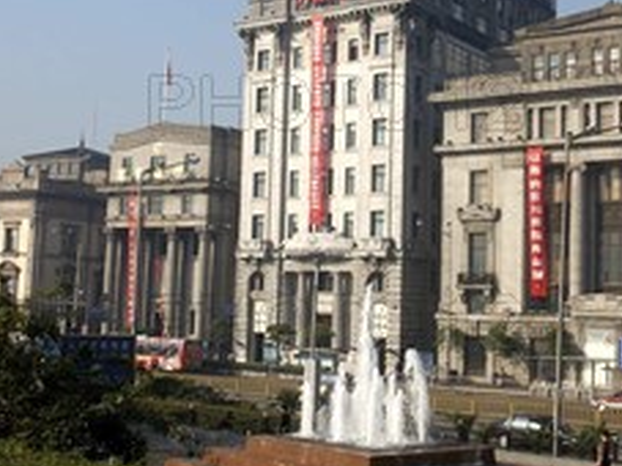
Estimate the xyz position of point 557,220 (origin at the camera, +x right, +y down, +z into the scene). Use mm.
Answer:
(15301, -754, 73105)

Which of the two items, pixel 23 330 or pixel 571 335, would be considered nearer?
pixel 23 330

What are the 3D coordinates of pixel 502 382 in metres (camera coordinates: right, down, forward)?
(11.69, 9.06, 72.33)

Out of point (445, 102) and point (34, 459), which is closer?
point (34, 459)

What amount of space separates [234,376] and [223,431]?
134ft

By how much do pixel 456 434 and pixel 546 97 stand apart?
41251mm

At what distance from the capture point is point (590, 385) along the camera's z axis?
6853 centimetres

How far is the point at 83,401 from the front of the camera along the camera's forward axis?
16781 mm

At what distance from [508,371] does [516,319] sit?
3.30 meters

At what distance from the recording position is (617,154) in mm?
70006

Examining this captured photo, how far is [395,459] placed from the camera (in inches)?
602

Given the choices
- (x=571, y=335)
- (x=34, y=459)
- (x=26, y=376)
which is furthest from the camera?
(x=571, y=335)

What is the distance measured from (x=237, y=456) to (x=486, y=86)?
6141 centimetres

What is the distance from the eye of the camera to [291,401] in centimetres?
4053

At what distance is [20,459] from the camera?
439 inches

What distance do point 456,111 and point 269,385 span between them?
74.3 feet

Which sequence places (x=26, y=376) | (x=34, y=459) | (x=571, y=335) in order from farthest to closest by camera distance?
1. (x=571, y=335)
2. (x=26, y=376)
3. (x=34, y=459)

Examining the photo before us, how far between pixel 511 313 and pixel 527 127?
461 inches

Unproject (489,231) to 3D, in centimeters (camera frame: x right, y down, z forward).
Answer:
(1129, -9, 7500)

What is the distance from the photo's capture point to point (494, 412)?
5252cm

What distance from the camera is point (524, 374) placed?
72.1m

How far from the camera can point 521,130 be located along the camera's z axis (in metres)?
74.3

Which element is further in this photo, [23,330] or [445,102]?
[445,102]
